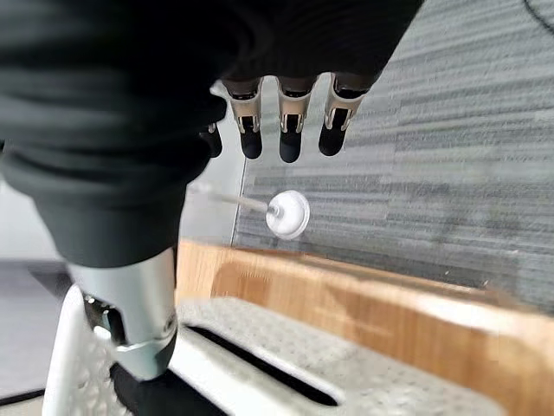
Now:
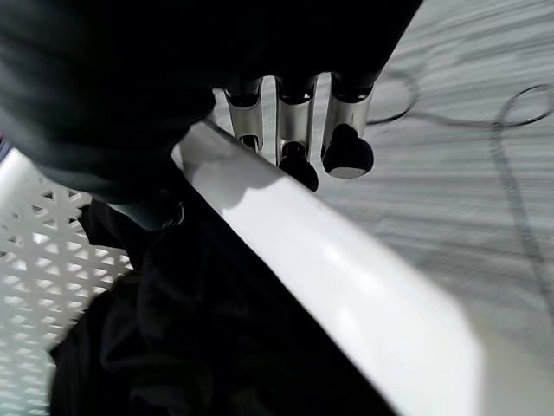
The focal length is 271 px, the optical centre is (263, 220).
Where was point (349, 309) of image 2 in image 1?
moved
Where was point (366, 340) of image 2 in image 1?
moved
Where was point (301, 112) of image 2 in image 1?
moved
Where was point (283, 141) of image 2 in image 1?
moved
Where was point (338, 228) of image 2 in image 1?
moved
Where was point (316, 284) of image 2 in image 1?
moved
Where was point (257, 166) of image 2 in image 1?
moved
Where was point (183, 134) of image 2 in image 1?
on the gripper
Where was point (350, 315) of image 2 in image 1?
moved
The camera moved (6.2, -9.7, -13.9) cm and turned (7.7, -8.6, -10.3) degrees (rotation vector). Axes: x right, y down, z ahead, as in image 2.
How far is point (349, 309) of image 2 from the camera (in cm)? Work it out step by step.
Same point in image 1: it moved, so can't triangulate
Depth by eye ≈ 6.8 cm
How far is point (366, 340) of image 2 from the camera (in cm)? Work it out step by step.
Same point in image 1: it moved, so can't triangulate
Depth by eye ≈ 6.4 cm
